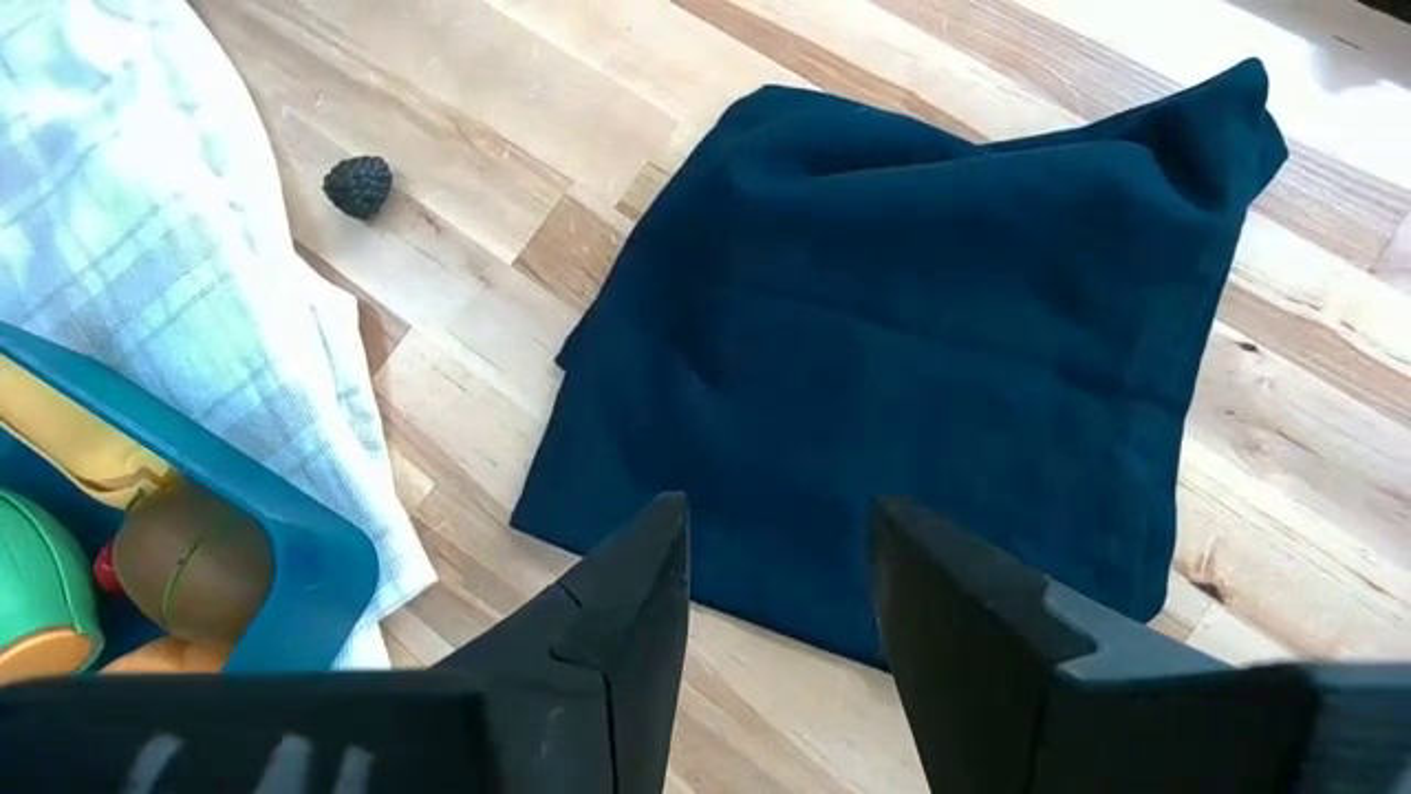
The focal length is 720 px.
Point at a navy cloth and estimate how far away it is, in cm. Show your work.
Pixel: (927, 353)
Opposite edges: (626, 243), (1192, 398)
Size in pixels = √((1192 − 626)² + (398 − 243)²) = 587 px
Real size ≈ 21.7 cm
Distance = focal length × real size / size in pixels = 720 × 21.7 / 587 = 26.6 cm
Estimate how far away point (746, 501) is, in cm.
25.9
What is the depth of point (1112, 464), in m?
0.246
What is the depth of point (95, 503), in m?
0.268
